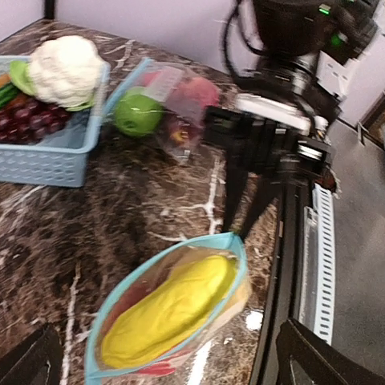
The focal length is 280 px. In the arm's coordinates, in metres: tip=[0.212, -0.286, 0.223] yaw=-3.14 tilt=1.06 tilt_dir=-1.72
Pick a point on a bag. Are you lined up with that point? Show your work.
Bag: pixel (171, 317)
Going straight down, the gripper lands at: (135, 350)
Offset right in the image: about 0.022 m
Offset up in the image: about 0.023 m
Image right, in the arm's axes = (cos(yaw), sin(yaw)) = (cos(-3.14), sin(-3.14)) = (-1.000, -0.002)
Image up, in the arm's axes = (-sin(yaw), cos(yaw)) = (0.002, -1.000)
Move = offset right * image right + offset up * image up = 0.022 * (-1.000, -0.002) + 0.023 * (0.002, -1.000) = (-0.022, -0.023) m
New position = tip + move = (0.212, -0.286) + (-0.022, -0.023) = (0.190, -0.309) m
Distance to move = sqrt((-0.022)^2 + (-0.023)^2) = 0.032 m
Lined up (within 0.02 m)? 0.032 >= 0.02, so no
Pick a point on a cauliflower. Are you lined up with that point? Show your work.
Cauliflower: pixel (67, 67)
Going straight down, the gripper lands at: (135, 350)
Offset right in the image: about -0.110 m
Offset up in the image: about 0.315 m
Image right, in the arm's axes = (cos(yaw), sin(yaw)) = (cos(-3.14), sin(-3.14)) = (-1.000, -0.002)
Image up, in the arm's axes = (-sin(yaw), cos(yaw)) = (0.002, -1.000)
Move = offset right * image right + offset up * image up = -0.110 * (-1.000, -0.002) + 0.315 * (0.002, -1.000) = (0.111, -0.315) m
New position = tip + move = (0.212, -0.286) + (0.111, -0.315) = (0.323, -0.601) m
Distance to move = sqrt(0.111^2 + (-0.315)^2) = 0.334 m
Lined up (within 0.02 m)? 0.334 >= 0.02, so no
